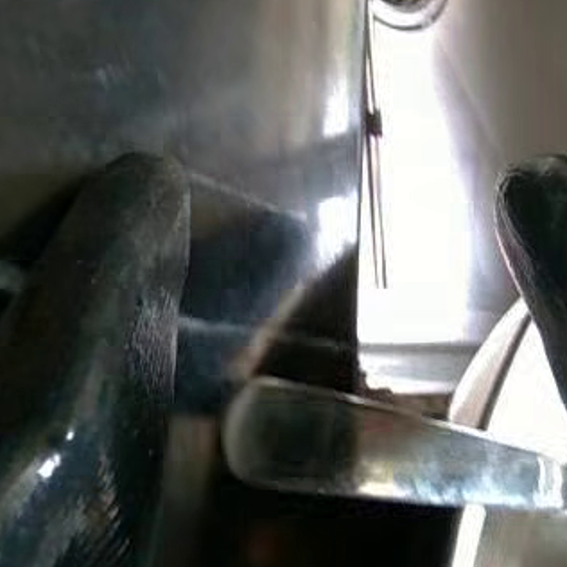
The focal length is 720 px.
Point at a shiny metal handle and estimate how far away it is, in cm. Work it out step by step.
Pixel: (386, 447)
Endpoints: (410, 504), (421, 416)
Span in the image = sqrt((421 - 410)^2 + (504 - 416)^2) = 89 px
Physical span: about 1.3 cm
Distance from the camera = focal length * physical span / span in the image = 720 * 1.3 / 89 = 10.5 cm
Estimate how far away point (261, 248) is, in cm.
11.8
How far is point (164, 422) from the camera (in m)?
0.078
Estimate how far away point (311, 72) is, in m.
0.134
